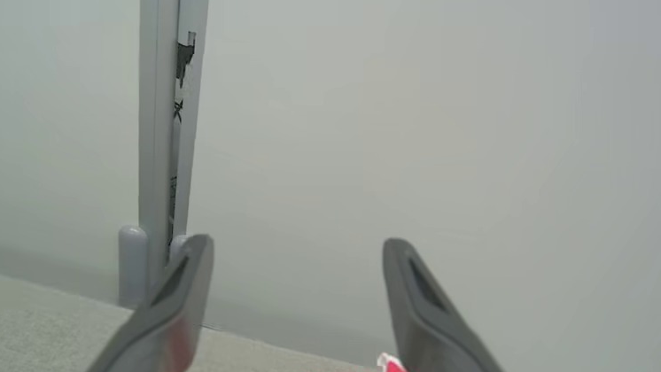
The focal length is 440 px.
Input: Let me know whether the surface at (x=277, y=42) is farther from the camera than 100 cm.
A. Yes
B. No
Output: B
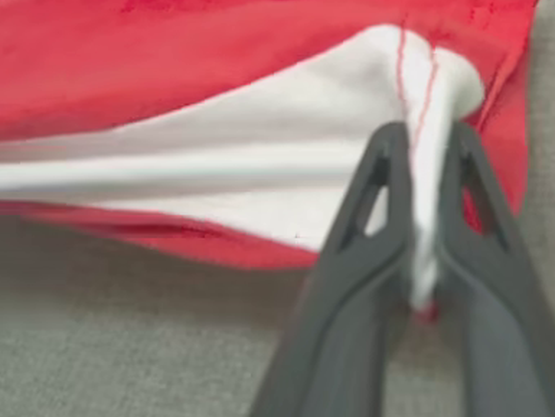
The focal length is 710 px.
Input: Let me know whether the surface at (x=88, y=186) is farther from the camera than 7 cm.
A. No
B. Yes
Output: B
